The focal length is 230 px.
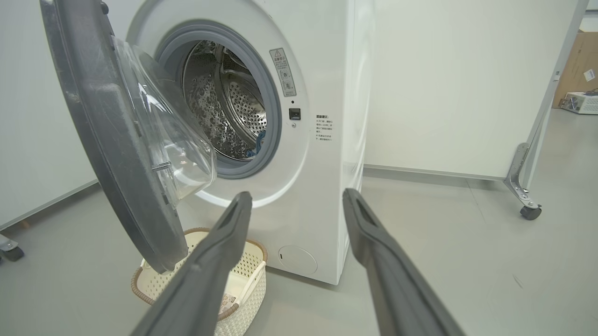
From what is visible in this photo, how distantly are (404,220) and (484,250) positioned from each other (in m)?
0.251

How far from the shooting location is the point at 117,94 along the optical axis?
8.28 inches

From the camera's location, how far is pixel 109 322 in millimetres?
570

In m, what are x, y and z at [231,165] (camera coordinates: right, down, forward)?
(-0.171, 0.001, 0.587)

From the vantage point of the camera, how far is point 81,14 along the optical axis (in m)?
0.193

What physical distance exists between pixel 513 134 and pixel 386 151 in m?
0.489

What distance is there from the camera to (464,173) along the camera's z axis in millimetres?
1018

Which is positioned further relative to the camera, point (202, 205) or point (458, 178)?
point (458, 178)

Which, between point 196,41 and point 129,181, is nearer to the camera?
point 129,181

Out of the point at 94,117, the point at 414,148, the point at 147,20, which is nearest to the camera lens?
the point at 94,117

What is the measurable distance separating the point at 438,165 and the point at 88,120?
1172 mm

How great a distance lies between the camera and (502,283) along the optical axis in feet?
2.000

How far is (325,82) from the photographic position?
14.86 inches

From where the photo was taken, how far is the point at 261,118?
2.653 ft

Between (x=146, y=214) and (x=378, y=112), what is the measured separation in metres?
0.964

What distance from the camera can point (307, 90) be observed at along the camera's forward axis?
395 mm

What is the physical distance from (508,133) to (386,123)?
0.471 metres

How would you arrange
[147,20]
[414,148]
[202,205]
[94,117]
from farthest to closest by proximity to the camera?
[414,148], [202,205], [147,20], [94,117]

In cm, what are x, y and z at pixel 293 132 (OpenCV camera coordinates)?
(-1.0, -6.6, 45.7)

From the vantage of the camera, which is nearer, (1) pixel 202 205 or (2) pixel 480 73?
(1) pixel 202 205

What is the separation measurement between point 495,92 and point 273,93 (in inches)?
36.01

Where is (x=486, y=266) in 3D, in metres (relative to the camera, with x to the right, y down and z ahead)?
(0.555, 0.301, 0.663)

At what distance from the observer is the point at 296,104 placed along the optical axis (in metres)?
0.429
